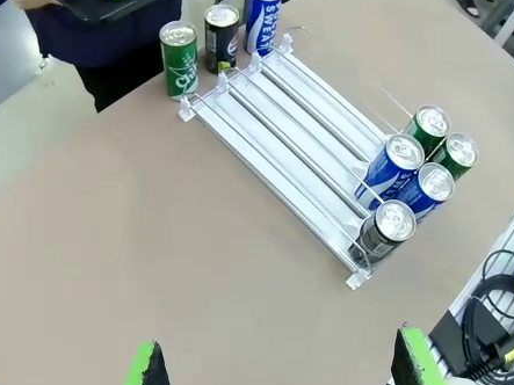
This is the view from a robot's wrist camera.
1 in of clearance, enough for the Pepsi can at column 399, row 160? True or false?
false
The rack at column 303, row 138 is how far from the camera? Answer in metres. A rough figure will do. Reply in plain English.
The estimated depth of the rack at column 303, row 138 from the camera is 0.65 m.
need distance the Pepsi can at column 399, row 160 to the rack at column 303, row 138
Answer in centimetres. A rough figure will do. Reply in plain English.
The distance from the Pepsi can at column 399, row 160 to the rack at column 303, row 138 is 19 cm.
